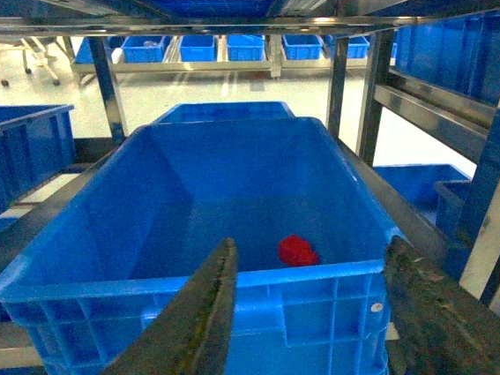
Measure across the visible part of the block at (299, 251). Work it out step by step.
Actual span ≈ 5.5 cm
Opposite edges: (278, 251), (315, 251)
Span in the image = 315 − 278 = 37 px
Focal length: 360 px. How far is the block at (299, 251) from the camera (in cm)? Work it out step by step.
Depth = focal length × actual span ÷ span in the image = 360 × 5.5 ÷ 37 = 53.5 cm
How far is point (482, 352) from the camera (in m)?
0.063
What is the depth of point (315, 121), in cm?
65.7
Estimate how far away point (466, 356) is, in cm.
6.6
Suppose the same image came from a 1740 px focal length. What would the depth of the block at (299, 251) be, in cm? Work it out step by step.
Depth = focal length × actual span ÷ span in the image = 1740 × 5.5 ÷ 37 = 258.6 cm
